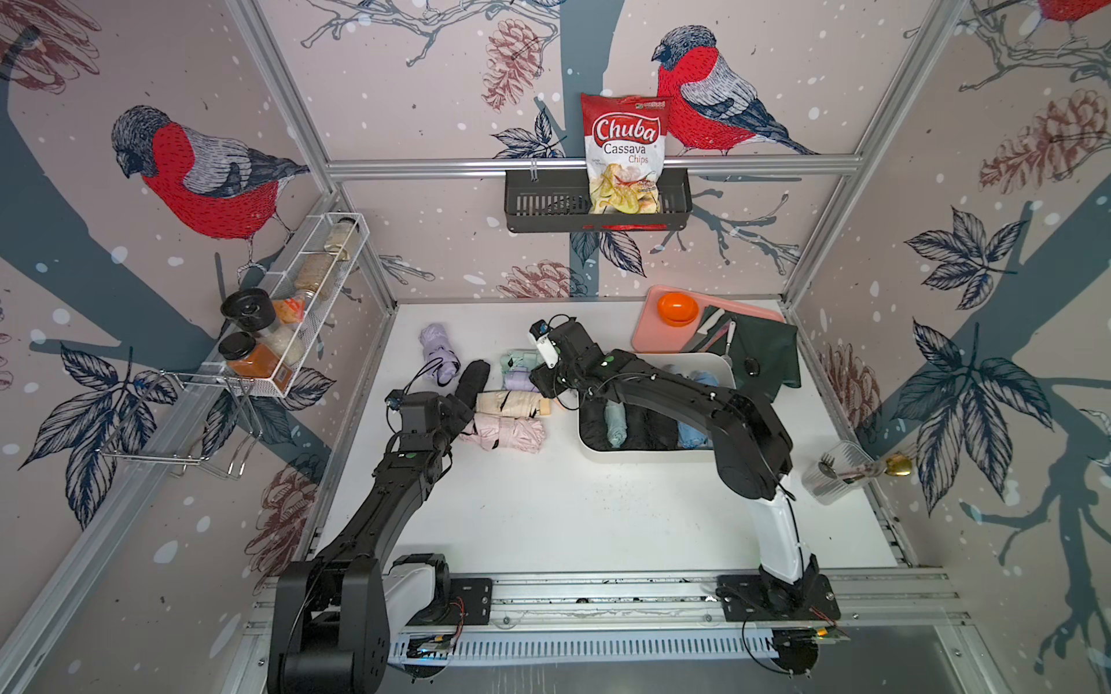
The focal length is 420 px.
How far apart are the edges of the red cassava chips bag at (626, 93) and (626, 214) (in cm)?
23.4
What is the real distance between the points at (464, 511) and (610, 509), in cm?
29.8
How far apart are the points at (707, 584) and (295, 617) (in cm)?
68.3
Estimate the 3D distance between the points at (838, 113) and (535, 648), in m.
1.189
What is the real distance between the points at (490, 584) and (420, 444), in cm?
30.4
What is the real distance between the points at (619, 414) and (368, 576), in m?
0.599
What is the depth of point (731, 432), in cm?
51.5
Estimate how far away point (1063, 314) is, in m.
0.583
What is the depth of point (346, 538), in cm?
46.9
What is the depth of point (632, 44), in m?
0.801
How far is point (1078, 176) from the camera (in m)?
0.561
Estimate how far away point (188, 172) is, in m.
0.643
